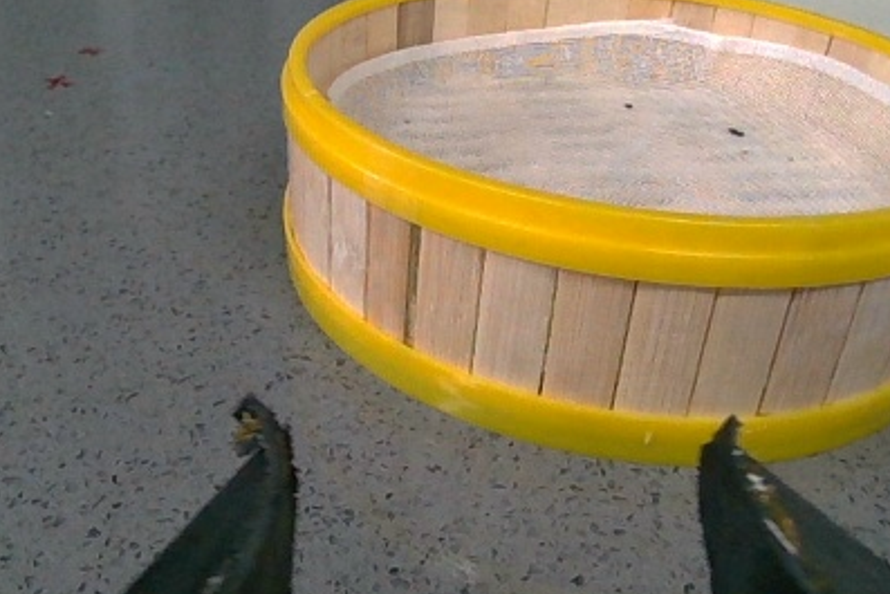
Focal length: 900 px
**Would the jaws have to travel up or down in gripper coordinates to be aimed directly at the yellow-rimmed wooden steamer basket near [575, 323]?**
down

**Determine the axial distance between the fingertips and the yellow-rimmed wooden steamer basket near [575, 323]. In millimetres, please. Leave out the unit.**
93

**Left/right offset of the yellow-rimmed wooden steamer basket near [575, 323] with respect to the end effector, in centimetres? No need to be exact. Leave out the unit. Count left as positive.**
-3

